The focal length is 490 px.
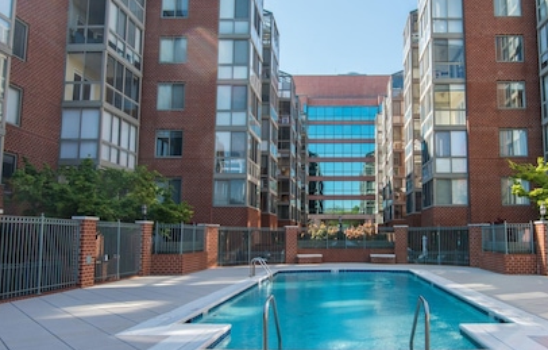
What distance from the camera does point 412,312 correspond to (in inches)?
494

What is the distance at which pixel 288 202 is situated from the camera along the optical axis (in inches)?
1975

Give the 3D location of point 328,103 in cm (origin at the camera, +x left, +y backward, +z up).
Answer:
(-861, -7623, 1118)

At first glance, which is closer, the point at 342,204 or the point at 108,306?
the point at 108,306

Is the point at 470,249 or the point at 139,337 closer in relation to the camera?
the point at 139,337

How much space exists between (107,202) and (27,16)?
8.38m

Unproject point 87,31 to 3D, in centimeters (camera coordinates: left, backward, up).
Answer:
(861, -2356, 666)

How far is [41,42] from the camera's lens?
21099mm

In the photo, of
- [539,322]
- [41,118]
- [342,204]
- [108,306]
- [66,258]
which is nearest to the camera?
[539,322]

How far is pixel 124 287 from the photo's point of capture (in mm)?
15156

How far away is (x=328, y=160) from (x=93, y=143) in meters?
54.2

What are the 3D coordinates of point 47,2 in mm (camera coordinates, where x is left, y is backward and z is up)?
(9518, -21626, 7338)

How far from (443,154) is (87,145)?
1841 centimetres

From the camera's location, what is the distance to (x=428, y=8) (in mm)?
28033

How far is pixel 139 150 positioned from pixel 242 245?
7.94 m

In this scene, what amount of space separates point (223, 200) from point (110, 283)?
40.2ft

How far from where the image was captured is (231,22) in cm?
2919

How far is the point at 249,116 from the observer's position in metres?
28.7

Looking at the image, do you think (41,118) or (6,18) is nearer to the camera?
(6,18)

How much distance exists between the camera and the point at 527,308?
1032 centimetres

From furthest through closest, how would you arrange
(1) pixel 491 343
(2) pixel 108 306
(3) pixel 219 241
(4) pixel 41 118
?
(3) pixel 219 241 > (4) pixel 41 118 > (2) pixel 108 306 > (1) pixel 491 343

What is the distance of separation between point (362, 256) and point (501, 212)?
7.88 metres

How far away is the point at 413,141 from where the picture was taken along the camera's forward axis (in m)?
35.6
